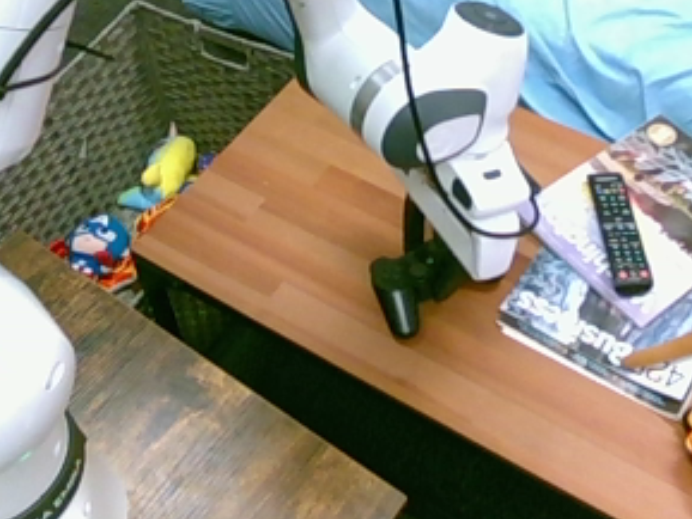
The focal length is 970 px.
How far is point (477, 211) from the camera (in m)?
0.924
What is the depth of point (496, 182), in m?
0.936
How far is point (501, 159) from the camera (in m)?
0.955
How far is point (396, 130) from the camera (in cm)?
83.7
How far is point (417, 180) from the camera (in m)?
1.051
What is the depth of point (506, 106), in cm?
91.6
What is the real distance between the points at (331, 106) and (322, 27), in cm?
7.9
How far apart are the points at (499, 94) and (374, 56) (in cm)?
12.3
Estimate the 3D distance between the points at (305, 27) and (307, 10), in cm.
2.6
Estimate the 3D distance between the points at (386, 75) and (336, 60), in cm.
5.6
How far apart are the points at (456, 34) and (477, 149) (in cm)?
12.7
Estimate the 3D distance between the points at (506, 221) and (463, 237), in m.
0.059
